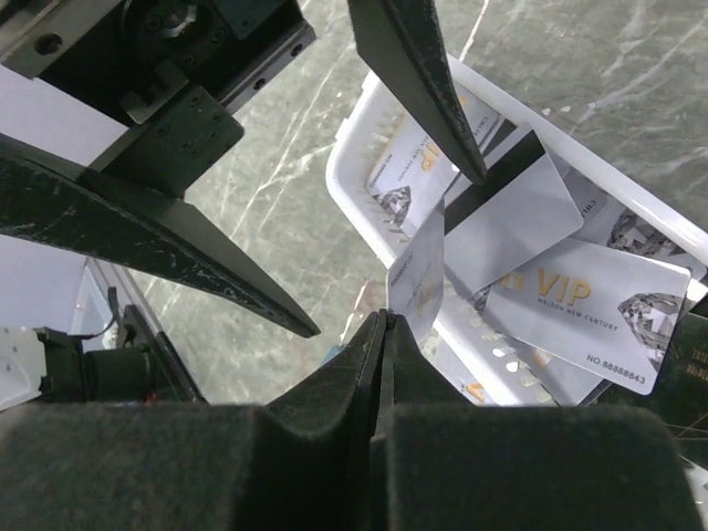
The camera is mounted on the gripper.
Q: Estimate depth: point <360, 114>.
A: 0.283 metres.
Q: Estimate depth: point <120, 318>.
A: 0.636 metres.
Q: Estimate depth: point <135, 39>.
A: 0.144 metres.
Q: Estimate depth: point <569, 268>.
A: 0.212 metres.
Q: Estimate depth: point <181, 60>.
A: 0.163 metres.
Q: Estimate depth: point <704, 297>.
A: 0.171 metres.
